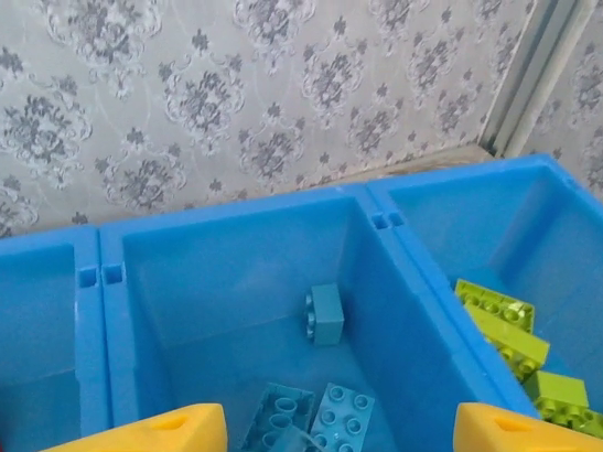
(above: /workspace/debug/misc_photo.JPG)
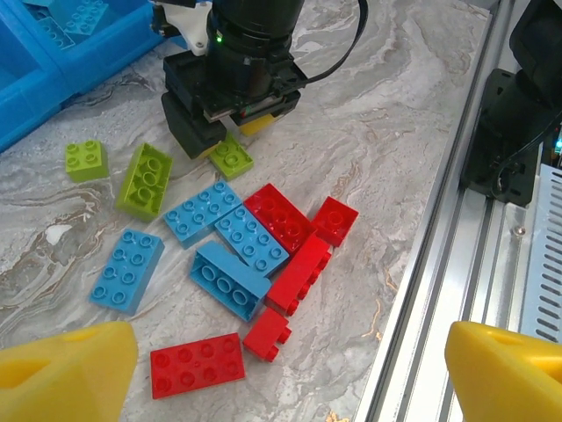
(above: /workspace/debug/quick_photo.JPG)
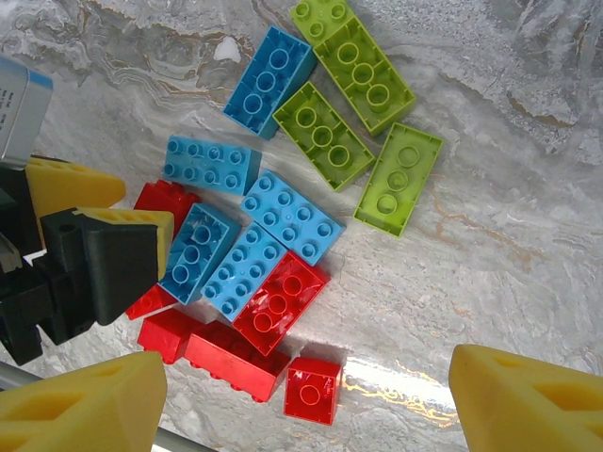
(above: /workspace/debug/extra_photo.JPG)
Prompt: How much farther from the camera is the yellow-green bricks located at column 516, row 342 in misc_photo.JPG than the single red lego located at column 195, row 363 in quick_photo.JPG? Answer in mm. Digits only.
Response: 56

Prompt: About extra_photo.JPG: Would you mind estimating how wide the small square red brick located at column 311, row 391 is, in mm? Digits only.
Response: 33

